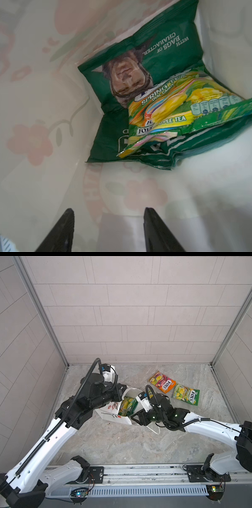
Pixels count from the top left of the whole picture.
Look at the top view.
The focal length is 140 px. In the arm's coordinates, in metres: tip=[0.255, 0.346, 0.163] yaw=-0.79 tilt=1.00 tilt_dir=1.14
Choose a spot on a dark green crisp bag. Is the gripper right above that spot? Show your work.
Dark green crisp bag: at (132, 54)
Where the gripper would land: (136, 212)
Gap right in the image ≈ 0.012 m (measured parallel to the ground, though from here the point appears left of the landing spot)
Gap up in the image ≈ 0.217 m
Image right, in the arm's axes = (cos(yaw), sin(yaw)) = (cos(-0.79), sin(-0.79)) = (0.704, -0.710)
Image up, in the arm's axes = (-sin(yaw), cos(yaw)) = (0.710, 0.704)
Move = gap right × image right + gap up × image up = 0.012 × (0.704, -0.710) + 0.217 × (0.710, 0.704) = (0.163, 0.144) m
Target = tip + move = (0.255, 0.346) + (0.163, 0.144) = (0.418, 0.490) m
Length of the move = √(0.163² + 0.144²) = 0.217 m
Lined up (within 0.02 m)? 0.217 ≥ 0.02, so no
